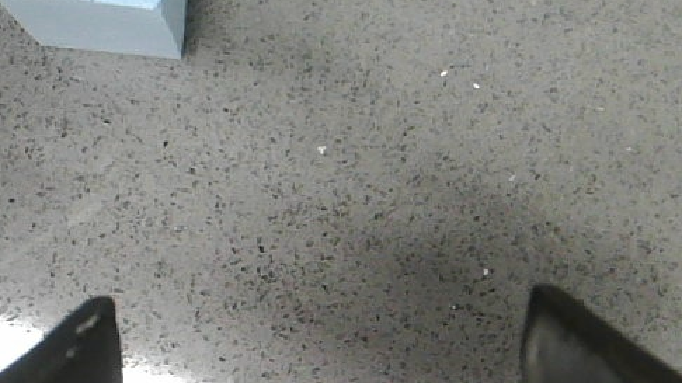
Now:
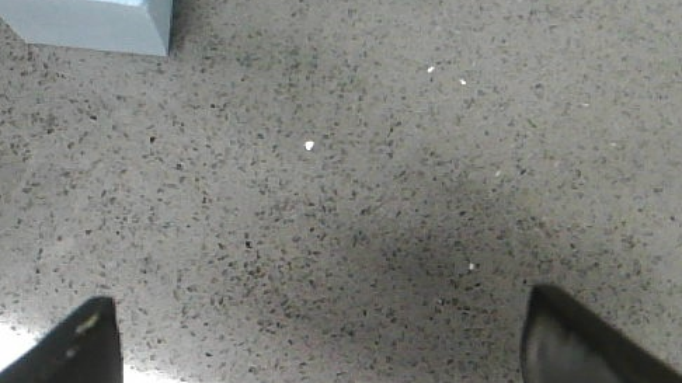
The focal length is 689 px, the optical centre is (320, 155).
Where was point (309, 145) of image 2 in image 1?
[322, 149]
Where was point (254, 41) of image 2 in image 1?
[267, 45]
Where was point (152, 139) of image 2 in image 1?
[165, 143]
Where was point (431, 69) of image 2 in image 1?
[444, 73]
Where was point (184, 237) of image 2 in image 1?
[197, 241]
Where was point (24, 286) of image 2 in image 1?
[39, 290]
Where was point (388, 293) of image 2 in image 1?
[401, 299]
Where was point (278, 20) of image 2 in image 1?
[291, 24]
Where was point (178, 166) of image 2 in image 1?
[192, 170]
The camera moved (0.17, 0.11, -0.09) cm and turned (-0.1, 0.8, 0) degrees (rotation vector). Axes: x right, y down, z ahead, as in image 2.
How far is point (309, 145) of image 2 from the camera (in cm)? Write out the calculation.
Match in image 1: (322, 149)
Lens distortion: small
With the camera's turn undone = (322, 149) rotated by (0.1, -0.8, 0) degrees = (312, 148)
Shift in x = 312 - 309 = 3 px, too small to triangulate
Estimated depth ≈ 30.4 cm
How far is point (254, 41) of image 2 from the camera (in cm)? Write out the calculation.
Match in image 1: (267, 45)
Lens distortion: small
With the camera's turn undone = (267, 45) rotated by (0.1, -0.8, 0) degrees = (257, 44)
Shift in x = 257 - 254 = 3 px, too small to triangulate
Estimated depth ≈ 30.9 cm
